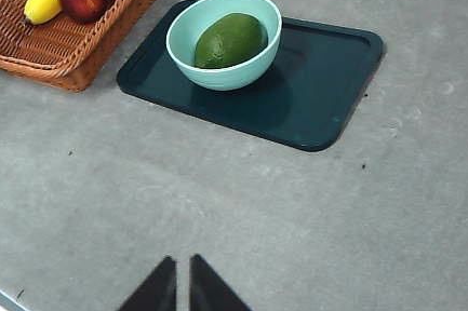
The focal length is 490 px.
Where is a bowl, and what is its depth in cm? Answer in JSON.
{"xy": [187, 27], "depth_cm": 52.7}
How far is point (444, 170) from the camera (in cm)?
41.4
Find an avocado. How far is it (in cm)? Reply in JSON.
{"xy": [238, 37], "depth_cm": 49.0}
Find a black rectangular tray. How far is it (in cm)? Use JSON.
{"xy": [299, 105], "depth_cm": 48.7}
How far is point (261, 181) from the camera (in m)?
0.45
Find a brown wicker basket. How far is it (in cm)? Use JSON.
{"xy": [71, 59], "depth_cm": 53.1}
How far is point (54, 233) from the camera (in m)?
0.47
